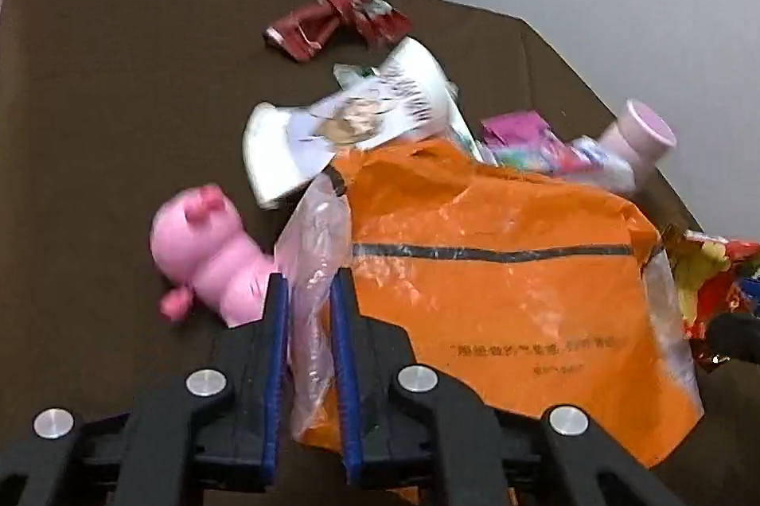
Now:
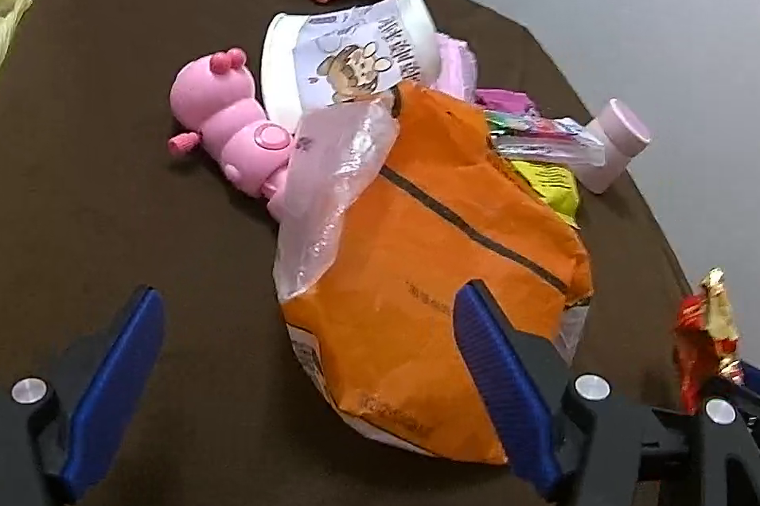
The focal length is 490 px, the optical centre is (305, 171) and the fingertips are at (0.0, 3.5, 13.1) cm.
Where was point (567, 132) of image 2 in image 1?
[590, 161]
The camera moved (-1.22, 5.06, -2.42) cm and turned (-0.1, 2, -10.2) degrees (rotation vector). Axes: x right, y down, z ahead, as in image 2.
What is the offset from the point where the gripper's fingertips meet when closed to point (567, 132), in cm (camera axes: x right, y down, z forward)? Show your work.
Match in image 1: (590, 161)
Lens distortion: too large to triangulate
Depth: about 30.2 cm
Right of the camera: about 18.0 cm
Down from the camera: about -2.7 cm
Offset = (right, down, depth) - fingertips = (18.0, -2.7, 30.2) - (0.0, 3.5, 13.1) = (18.0, -6.2, 17.1) cm
Is that point where the fingertips would close? no
